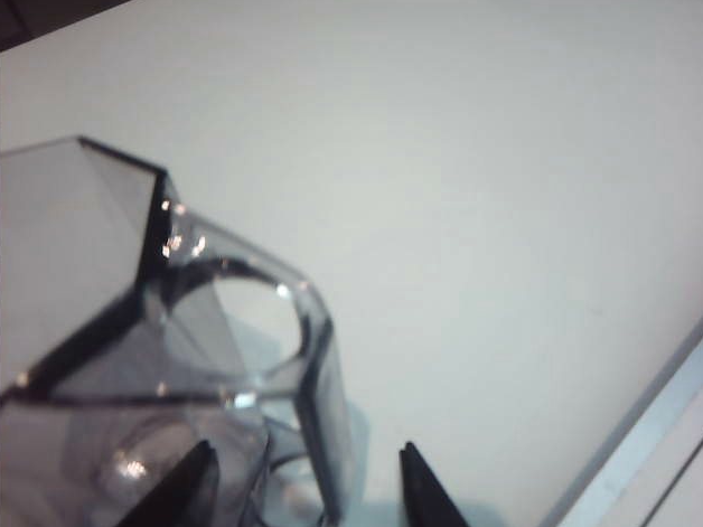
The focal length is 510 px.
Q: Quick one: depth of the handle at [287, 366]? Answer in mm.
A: 190 mm.
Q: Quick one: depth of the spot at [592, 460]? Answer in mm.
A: 150 mm.
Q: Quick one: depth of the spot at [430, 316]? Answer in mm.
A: 197 mm.
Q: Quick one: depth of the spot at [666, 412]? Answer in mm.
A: 135 mm.
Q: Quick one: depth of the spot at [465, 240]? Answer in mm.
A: 223 mm.
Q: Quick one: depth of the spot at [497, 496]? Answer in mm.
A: 148 mm.
